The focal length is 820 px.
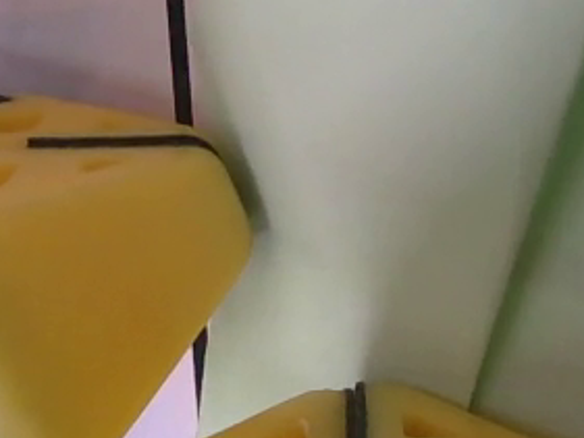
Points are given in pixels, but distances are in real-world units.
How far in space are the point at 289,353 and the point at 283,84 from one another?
35 millimetres

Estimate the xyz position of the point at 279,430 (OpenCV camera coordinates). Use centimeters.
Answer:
(-0.1, 2.0, 8.2)

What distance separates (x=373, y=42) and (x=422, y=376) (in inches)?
1.45

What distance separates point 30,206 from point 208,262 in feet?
0.076

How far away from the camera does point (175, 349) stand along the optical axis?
0.095m

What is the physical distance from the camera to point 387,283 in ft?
0.301

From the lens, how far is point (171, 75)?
11.2 centimetres

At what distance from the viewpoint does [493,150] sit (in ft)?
0.253

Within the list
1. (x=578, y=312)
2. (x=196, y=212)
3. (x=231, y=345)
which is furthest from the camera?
(x=231, y=345)

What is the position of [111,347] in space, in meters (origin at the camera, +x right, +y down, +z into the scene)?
(-0.019, 0.013, 0.089)

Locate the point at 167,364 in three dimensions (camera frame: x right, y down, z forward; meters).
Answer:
(-0.014, 0.016, 0.094)

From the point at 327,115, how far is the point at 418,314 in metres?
0.024

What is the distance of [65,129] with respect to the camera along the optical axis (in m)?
0.105

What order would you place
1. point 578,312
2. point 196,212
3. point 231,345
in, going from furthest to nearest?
1. point 231,345
2. point 196,212
3. point 578,312

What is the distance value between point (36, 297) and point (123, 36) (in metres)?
0.050

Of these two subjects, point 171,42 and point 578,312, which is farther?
point 171,42

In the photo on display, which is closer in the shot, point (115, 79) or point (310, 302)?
point (310, 302)

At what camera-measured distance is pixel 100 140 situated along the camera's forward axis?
0.101 meters

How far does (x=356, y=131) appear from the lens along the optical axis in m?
0.090

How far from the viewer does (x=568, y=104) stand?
7.0 cm

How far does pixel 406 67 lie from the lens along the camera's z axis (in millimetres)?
82

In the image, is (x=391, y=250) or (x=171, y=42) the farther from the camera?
(x=171, y=42)
